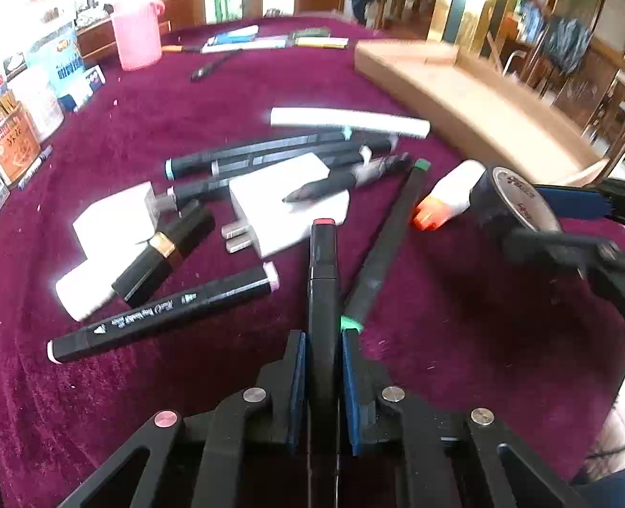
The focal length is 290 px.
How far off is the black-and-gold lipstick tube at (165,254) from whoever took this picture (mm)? about 145 millimeters
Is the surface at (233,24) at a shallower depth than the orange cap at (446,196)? no
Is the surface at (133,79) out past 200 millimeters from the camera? yes
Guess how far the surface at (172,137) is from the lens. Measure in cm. about 23.5 centimeters
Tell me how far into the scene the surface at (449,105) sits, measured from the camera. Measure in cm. about 22.4 centimeters
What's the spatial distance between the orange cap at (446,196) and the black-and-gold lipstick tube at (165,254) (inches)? about 6.8 inches
